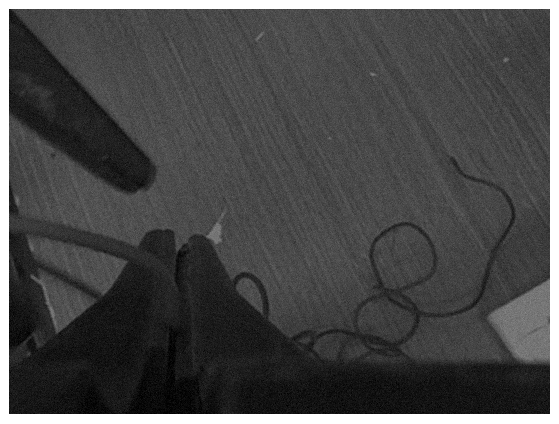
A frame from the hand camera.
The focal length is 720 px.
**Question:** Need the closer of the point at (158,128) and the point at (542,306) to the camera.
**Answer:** the point at (542,306)

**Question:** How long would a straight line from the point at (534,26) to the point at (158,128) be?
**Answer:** 0.219 m

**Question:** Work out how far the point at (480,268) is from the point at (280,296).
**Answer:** 0.103 m

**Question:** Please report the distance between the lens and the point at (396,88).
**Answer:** 0.412 m

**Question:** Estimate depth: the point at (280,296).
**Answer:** 0.384 m

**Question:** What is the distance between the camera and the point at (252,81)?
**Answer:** 0.416 m

